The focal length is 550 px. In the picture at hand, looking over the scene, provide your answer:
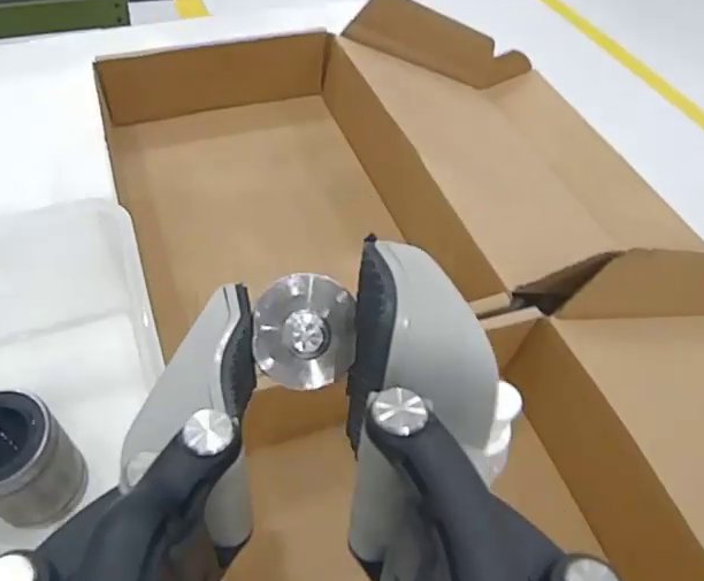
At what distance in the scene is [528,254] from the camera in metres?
0.39

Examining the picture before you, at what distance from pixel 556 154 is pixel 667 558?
1.309 feet

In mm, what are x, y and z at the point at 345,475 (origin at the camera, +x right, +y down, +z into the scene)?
(-5, 113, 333)

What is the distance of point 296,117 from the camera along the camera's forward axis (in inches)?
20.81

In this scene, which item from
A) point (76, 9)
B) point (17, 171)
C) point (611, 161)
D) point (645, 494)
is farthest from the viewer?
point (76, 9)

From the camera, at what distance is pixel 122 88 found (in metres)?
0.47

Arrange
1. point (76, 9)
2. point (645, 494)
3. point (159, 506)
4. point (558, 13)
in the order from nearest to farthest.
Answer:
point (159, 506), point (645, 494), point (76, 9), point (558, 13)

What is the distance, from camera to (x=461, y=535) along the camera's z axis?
0.07 m

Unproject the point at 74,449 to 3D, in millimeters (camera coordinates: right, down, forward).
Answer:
(-158, 90, 303)

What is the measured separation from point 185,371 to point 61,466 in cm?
23.0

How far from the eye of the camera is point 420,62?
563 mm

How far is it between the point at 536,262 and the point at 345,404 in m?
0.17

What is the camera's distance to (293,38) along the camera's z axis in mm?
500

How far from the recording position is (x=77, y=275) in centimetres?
34.3

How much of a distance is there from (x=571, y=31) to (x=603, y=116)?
1.871 ft

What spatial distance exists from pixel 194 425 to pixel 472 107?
53.3 cm

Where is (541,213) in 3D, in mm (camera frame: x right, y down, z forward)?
(153, -62, 453)

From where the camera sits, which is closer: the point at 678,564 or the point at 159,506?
the point at 159,506

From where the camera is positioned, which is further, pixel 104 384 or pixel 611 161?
pixel 611 161

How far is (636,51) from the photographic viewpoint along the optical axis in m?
2.08

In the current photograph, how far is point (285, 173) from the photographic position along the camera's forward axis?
482 mm

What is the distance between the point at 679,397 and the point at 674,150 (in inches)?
64.26
